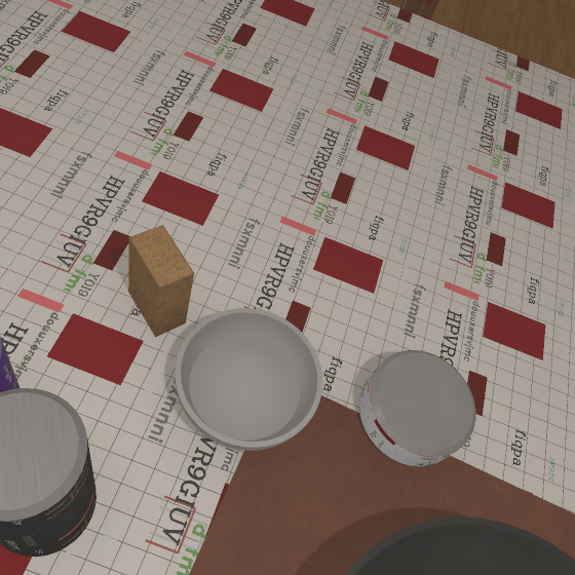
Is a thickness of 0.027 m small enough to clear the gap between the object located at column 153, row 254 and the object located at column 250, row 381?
no
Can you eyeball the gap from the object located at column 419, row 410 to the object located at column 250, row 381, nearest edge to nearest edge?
0.036 m
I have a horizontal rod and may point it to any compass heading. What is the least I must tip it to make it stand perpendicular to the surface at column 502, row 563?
49 degrees
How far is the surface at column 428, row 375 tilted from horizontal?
0 degrees
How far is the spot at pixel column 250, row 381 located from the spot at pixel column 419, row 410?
0.129 m
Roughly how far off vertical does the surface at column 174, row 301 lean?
0 degrees
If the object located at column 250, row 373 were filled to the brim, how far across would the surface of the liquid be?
0.101 m
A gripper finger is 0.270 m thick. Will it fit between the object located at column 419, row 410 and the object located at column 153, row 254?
no
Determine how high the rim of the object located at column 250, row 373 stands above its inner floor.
0.023 m
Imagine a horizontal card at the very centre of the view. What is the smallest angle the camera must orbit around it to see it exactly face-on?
34 degrees
